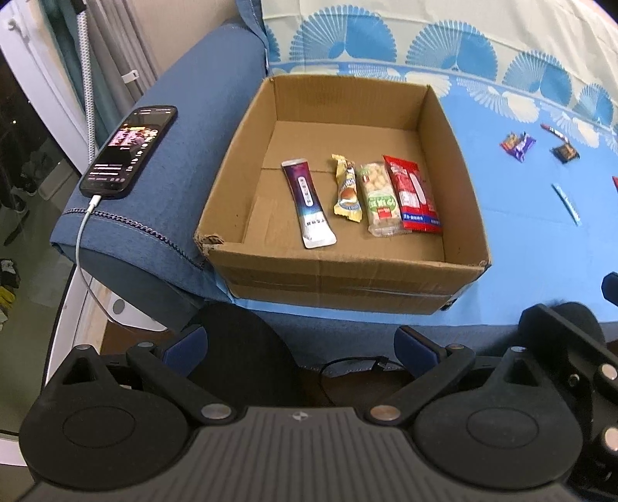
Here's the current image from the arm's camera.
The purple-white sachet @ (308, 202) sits 39.1 centimetres from the camera.
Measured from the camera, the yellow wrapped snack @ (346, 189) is 38.1 centimetres away.
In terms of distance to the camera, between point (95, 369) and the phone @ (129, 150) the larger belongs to the phone @ (129, 150).
